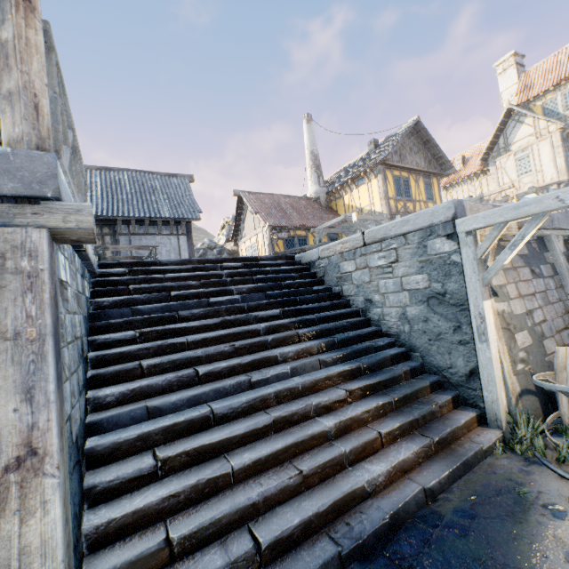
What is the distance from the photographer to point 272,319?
16.3ft

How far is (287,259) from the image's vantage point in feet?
24.1

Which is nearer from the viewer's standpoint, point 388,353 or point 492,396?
point 492,396

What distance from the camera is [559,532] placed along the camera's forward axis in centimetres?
237

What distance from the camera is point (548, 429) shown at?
3791 mm

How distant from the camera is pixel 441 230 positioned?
4152mm

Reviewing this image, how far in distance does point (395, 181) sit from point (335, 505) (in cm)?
1785

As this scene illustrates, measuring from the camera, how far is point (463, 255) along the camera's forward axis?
3.90 m

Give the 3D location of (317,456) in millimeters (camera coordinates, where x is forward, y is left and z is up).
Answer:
(2945, -345, -1781)

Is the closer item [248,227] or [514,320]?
[514,320]

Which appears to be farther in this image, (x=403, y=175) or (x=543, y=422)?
(x=403, y=175)

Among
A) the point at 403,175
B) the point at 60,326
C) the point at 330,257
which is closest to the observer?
the point at 60,326

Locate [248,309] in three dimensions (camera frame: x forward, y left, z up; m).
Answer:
(5.04, 0.64, -0.45)

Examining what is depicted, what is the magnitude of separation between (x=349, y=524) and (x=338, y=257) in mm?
4543

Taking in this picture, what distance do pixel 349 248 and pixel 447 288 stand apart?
6.72 feet

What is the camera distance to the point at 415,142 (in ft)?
59.7

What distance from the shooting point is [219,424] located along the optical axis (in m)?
3.12

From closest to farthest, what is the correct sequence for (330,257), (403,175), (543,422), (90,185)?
(543,422), (330,257), (90,185), (403,175)

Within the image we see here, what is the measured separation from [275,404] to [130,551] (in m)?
1.81

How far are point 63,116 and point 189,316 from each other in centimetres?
285

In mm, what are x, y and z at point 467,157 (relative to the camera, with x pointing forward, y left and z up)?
(24922, -16005, 11098)

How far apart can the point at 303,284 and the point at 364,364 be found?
2484 mm

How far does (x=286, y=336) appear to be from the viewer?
452 cm
